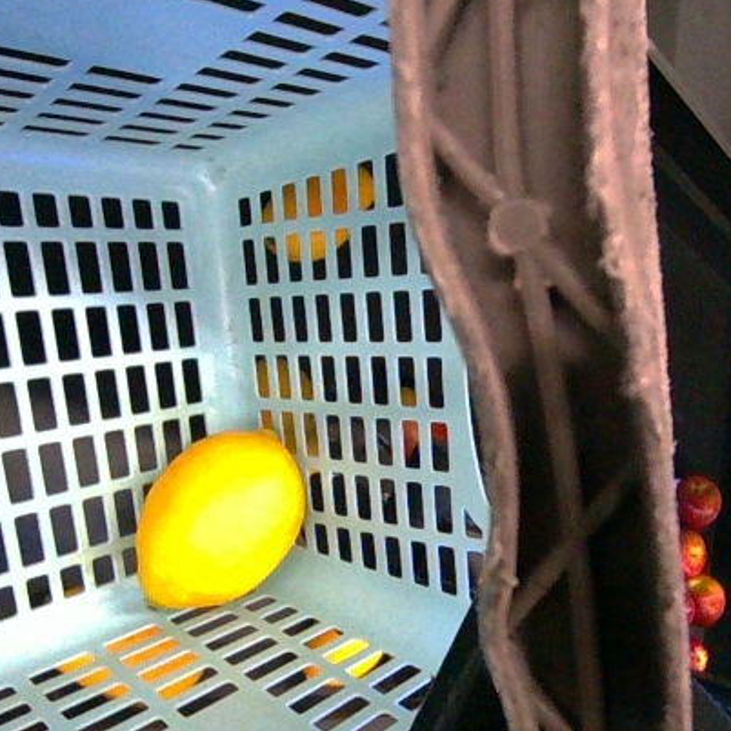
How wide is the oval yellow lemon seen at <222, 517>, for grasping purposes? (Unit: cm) The span of the oval yellow lemon seen at <222, 517> from edge to edge is 7.0 centimetres.
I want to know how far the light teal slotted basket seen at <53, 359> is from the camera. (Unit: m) The z-distance from the camera to the light teal slotted basket seen at <53, 359> is 0.290 metres.
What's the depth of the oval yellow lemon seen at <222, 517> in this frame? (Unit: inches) The z-distance from the camera to the oval yellow lemon seen at <222, 517> is 12.2 inches.
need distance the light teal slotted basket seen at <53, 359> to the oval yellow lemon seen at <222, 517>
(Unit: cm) Between the light teal slotted basket seen at <53, 359> and the oval yellow lemon seen at <222, 517>, the distance is 9.2 centimetres.
